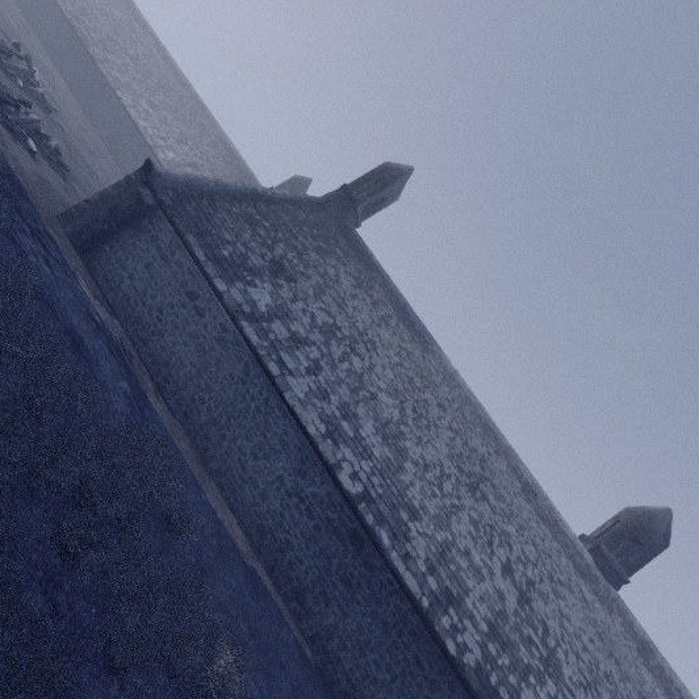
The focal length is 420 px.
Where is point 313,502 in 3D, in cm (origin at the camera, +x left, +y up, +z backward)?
(96, -412, -1120)

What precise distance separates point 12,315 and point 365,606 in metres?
9.91

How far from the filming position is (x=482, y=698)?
9.90 m

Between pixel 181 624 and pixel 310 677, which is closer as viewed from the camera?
pixel 181 624

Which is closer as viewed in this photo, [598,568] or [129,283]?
[129,283]

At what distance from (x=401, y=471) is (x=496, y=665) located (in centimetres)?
551

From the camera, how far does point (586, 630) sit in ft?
45.9

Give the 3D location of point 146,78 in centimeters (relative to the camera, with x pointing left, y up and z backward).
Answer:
(1749, 2340, -3769)

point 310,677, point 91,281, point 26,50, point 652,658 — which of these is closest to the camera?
point 310,677

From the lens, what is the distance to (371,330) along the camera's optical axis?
52.6ft

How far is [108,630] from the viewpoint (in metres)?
5.26

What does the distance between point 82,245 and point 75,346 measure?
528 centimetres

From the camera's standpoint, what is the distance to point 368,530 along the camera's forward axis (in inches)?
426

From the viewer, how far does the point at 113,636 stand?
487cm

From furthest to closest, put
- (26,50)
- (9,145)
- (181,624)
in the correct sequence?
1. (26,50)
2. (9,145)
3. (181,624)

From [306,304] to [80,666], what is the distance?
1149cm

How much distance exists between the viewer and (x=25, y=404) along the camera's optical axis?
248 inches

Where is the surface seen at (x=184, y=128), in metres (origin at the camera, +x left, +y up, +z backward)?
(13.95, 18.75, -36.77)

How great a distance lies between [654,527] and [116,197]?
76.1 ft

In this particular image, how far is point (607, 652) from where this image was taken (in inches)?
553

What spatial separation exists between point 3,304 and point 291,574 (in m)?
8.63

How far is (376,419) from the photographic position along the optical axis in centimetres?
1337

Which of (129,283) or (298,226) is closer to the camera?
(129,283)
